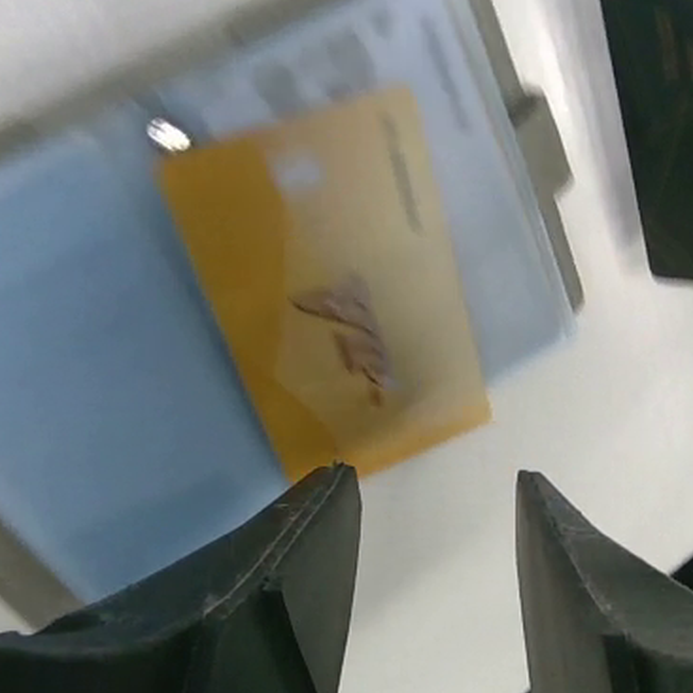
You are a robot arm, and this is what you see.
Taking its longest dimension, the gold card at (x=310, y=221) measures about 3.2 inches.
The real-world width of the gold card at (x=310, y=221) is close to 2.2 inches.
